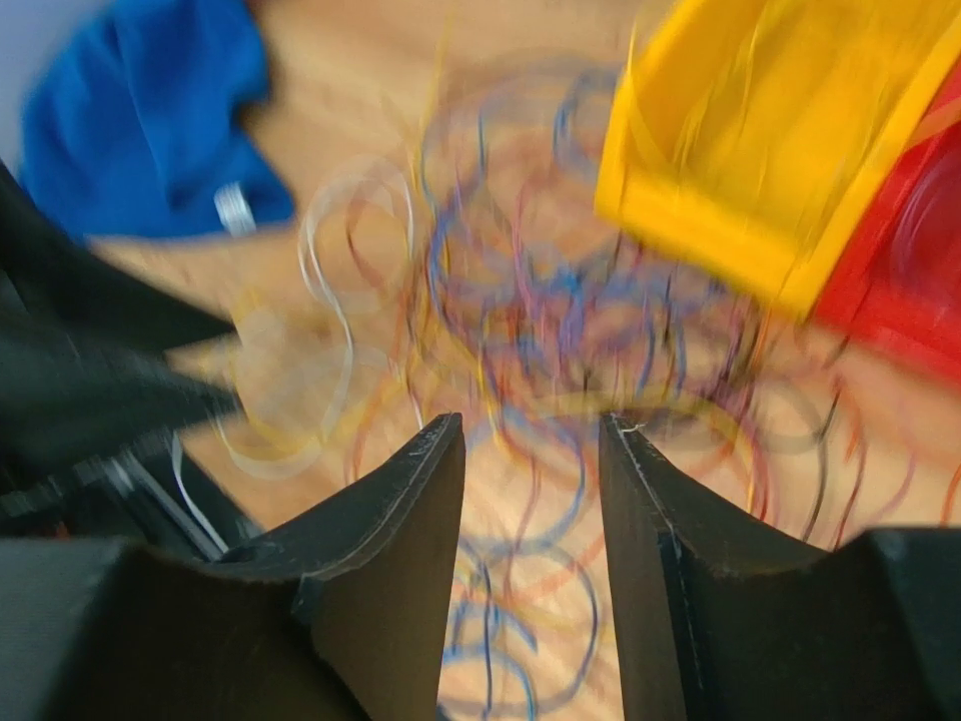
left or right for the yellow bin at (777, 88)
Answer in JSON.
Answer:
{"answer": "right"}
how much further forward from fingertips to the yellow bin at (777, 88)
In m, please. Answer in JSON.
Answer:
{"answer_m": 0.259}
